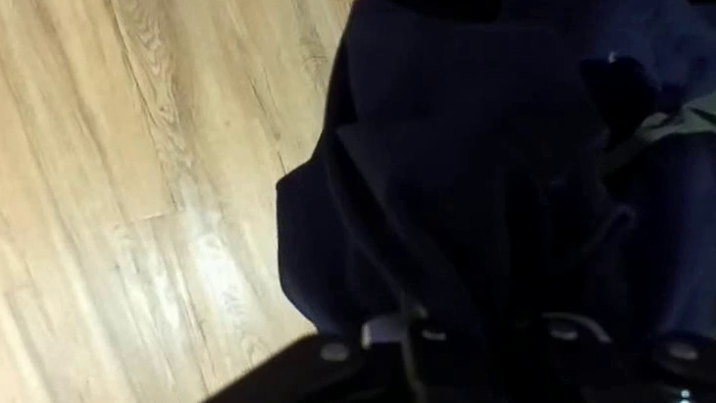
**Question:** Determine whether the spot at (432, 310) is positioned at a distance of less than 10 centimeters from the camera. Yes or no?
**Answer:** no

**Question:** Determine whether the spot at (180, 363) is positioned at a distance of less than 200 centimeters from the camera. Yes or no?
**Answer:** yes

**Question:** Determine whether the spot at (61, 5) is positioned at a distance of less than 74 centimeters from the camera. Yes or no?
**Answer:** no

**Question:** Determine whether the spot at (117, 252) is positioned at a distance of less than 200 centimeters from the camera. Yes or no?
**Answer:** yes

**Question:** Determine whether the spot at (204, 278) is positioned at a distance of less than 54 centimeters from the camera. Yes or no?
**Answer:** no

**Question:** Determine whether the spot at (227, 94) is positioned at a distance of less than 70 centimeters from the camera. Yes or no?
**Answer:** no

